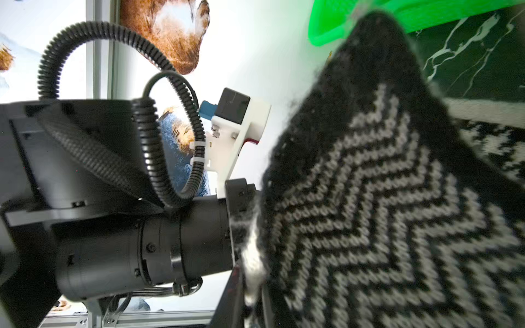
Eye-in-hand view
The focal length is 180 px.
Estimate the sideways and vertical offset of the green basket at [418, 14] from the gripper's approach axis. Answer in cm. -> To line the gripper up with the green basket at [418, 14] in its own frame, it should move 16.9 cm right and 13.5 cm up.
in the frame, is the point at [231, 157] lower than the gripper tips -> No.
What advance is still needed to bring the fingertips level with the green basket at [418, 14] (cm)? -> 17.7 cm from the fingertips.
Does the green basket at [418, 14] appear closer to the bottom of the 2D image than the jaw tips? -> No.
